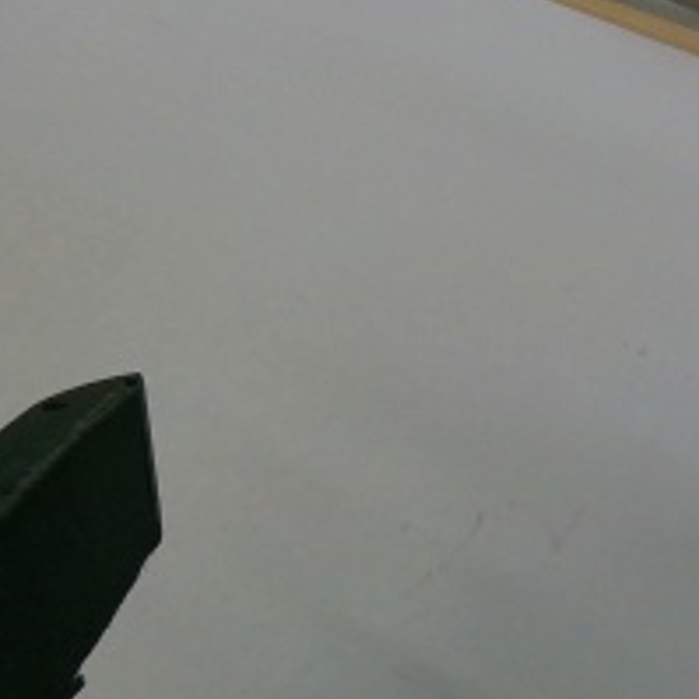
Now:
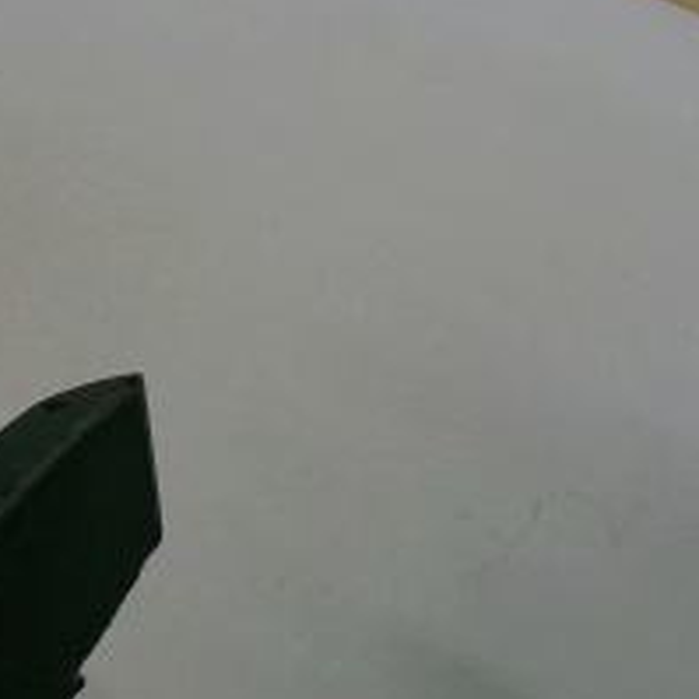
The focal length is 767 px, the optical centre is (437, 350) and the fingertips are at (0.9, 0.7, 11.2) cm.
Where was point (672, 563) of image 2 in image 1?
[634, 571]
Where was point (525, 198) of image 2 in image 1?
[478, 220]
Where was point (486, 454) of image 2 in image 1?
[437, 469]
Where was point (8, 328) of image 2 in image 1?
out of view
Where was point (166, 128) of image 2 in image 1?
[115, 157]
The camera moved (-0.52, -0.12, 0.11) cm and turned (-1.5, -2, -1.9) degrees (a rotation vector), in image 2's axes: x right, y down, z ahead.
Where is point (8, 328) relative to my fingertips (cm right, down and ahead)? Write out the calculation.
Same point in image 1: out of view, so can't triangulate
Depth by eye ≈ 18.0 cm
Right of the camera = (x - centre x) · depth / focal length = (8 - 437) · 18.0 / 767 = -10.1 cm
Down from the camera = (y - centre y) · depth / focal length = (328 - 350) · 18.0 / 767 = -0.5 cm
From the fingertips = (right, down, depth) - fingertips = (-10.1, -0.5, 18.0) - (0.9, 0.7, 11.2) = (-11.0, -1.2, 6.8) cm
Between the fingers? no
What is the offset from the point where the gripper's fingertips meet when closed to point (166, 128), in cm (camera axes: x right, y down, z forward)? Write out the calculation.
Same point in image 1: (115, 157)
Lens distortion: small
With the camera's turn undone = (115, 157) rotated by (1.5, 2, 1.9) degrees = (151, 128)
Parallax in x = 151 - 166 = -15 px
Pixels from centre = 151 - 437 = -286 px
Depth = (focal length · move right - pixels from centre · move ahead) / parallax = (767 · (-0.52) - (-286) · 0.11) / (-15) = (-398.84 - (-31.46)) / (-15) = -367.38 / (-15) = 24.5 cm
Right of the camera = (x - centre x) · depth / focal length = (166 - 437) · 24.5 / 767 = -8.7 cm
Down from the camera = (y - centre y) · depth / focal length = (128 - 350) · 24.5 / 767 = -7.1 cm
From the fingertips = (right, down, depth) - fingertips = (-8.7, -7.1, 24.5) - (0.9, 0.7, 11.2) = (-9.6, -7.8, 13.3) cm
Between the fingers? no
